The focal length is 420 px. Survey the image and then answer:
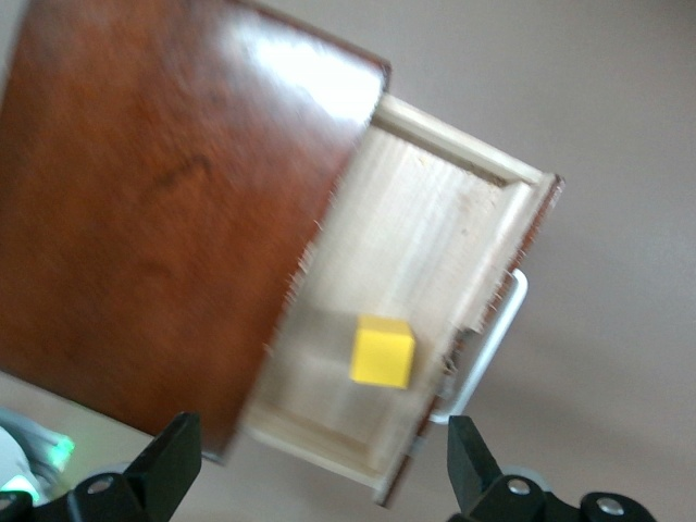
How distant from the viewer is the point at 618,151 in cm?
49.4

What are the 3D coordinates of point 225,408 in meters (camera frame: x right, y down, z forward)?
(-0.102, 0.116, 0.340)

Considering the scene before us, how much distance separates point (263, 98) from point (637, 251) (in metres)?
0.475

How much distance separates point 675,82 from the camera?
18.85 inches

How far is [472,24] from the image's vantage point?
0.479 m

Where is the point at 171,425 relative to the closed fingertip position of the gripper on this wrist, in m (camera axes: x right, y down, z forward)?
(-0.049, -0.009, -0.026)

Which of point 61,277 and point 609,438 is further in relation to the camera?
point 609,438

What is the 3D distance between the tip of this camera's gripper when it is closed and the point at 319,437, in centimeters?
27.4

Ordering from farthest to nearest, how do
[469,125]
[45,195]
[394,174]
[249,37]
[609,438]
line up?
[609,438] > [469,125] > [394,174] > [45,195] > [249,37]

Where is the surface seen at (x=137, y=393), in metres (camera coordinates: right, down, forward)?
(-0.175, 0.104, 0.343)

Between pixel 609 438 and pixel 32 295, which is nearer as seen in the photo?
pixel 32 295

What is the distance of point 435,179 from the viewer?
1.291 feet

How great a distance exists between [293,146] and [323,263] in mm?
134

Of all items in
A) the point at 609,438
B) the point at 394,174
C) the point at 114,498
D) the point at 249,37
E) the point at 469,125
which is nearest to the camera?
the point at 114,498

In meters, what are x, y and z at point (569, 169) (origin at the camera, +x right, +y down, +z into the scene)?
(0.260, -0.115, 0.500)

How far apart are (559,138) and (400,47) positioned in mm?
215

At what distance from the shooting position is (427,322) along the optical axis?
41.1 cm

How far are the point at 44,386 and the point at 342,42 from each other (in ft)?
1.183

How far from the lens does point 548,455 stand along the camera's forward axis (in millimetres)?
558

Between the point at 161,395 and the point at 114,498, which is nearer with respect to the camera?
the point at 114,498

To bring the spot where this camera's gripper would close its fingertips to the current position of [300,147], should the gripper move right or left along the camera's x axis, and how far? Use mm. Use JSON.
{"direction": "left", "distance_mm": 26}

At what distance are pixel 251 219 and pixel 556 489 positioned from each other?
550mm

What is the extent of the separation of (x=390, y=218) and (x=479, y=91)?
0.214 m

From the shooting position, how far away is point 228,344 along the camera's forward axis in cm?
33.1

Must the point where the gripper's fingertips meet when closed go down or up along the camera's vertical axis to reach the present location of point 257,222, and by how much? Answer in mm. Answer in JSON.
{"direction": "up", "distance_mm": 95}

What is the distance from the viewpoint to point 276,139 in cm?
30.5

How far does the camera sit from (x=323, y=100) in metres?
0.299
